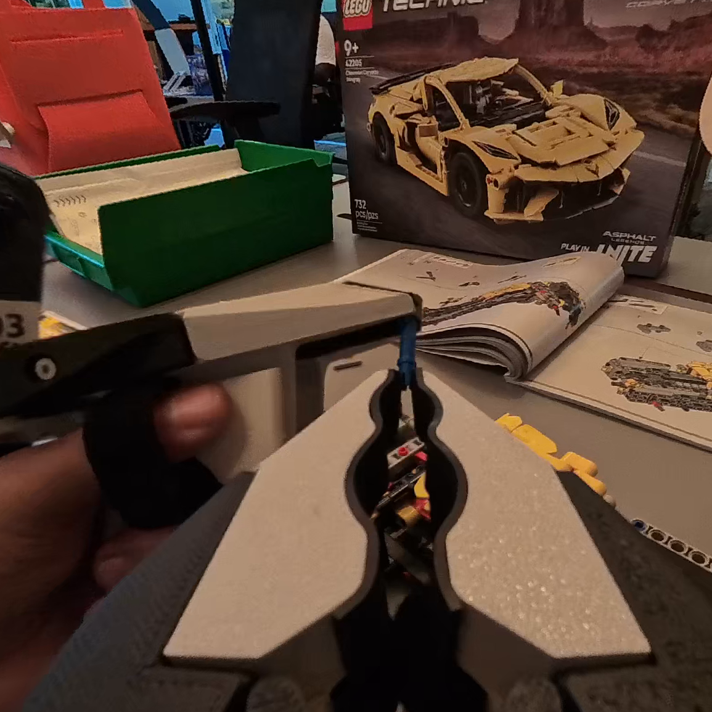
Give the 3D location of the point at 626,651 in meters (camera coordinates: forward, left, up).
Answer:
(0.055, -0.035, -0.038)

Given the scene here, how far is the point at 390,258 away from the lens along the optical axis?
611 millimetres

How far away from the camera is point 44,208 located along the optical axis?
0.720 feet

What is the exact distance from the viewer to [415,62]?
56.4 centimetres

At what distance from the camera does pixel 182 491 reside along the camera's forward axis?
14.6 cm

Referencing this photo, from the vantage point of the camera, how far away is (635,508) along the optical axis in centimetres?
24.4

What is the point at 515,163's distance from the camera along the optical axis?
53.5 centimetres

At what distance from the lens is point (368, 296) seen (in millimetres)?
150

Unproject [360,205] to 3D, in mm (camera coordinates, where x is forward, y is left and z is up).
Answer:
(676, -13, 186)

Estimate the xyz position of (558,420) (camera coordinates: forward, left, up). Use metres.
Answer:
(0.318, -0.138, -0.045)

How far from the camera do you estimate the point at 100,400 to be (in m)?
0.146

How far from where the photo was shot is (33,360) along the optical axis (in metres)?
0.144

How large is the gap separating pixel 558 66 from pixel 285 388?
0.478 m
